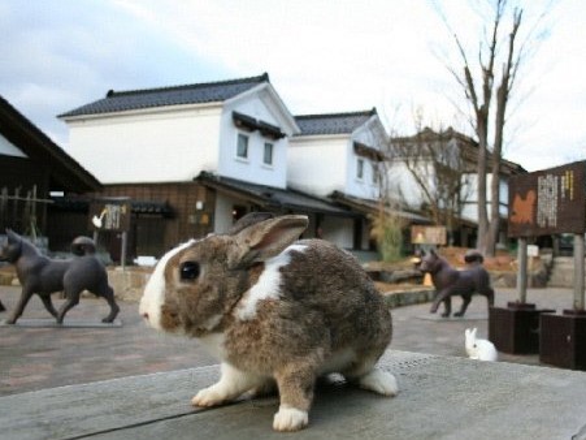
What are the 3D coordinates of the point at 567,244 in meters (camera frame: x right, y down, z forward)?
(16.14, 1.42, 34.28)

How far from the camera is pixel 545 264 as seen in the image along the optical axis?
66.7 feet

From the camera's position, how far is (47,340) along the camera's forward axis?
21.0 ft

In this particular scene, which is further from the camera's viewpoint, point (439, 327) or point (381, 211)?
point (381, 211)

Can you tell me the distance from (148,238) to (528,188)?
1613 cm

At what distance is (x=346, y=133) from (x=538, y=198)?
20.4 m

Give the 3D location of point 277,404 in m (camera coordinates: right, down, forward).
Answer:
(-0.05, 0.60, 1.95)

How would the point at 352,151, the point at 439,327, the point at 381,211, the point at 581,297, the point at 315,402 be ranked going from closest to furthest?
1. the point at 315,402
2. the point at 581,297
3. the point at 439,327
4. the point at 381,211
5. the point at 352,151

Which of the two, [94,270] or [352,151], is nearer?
[94,270]

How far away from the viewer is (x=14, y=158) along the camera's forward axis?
1657 cm

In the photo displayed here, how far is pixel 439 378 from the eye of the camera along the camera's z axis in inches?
94.6

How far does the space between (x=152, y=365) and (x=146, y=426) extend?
367 centimetres

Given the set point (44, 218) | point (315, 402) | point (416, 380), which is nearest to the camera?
point (315, 402)

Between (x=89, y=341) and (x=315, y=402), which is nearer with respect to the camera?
(x=315, y=402)

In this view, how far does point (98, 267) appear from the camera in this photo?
7.27m

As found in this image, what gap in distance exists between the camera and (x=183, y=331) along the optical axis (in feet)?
5.58

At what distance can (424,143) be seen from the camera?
81.2 feet

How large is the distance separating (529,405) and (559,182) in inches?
200

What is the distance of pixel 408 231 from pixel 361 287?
24005 millimetres

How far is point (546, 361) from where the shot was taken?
570 cm

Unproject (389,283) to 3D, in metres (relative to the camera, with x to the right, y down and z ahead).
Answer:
(2.72, 1.78, 16.65)

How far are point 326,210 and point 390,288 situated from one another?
992 centimetres

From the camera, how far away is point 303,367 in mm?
1684
